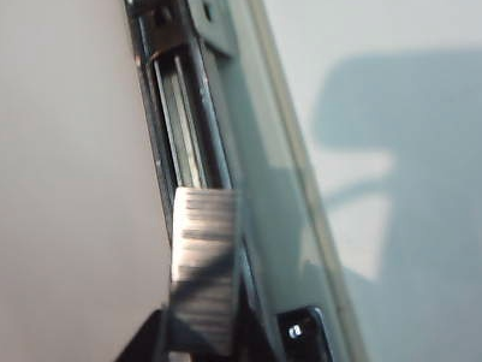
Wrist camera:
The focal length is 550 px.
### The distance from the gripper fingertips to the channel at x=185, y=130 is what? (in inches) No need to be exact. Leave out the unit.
2

